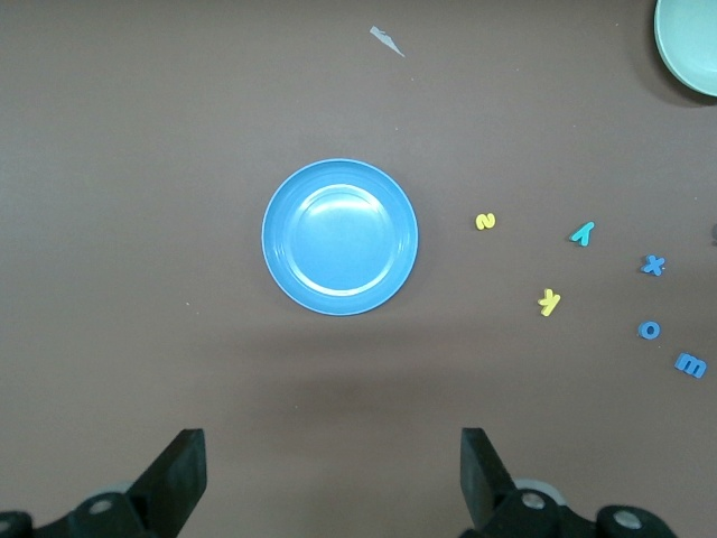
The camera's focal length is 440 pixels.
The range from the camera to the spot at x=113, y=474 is 60 centimetres.
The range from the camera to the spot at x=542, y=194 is 57 centimetres.
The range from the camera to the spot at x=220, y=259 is 57 centimetres.
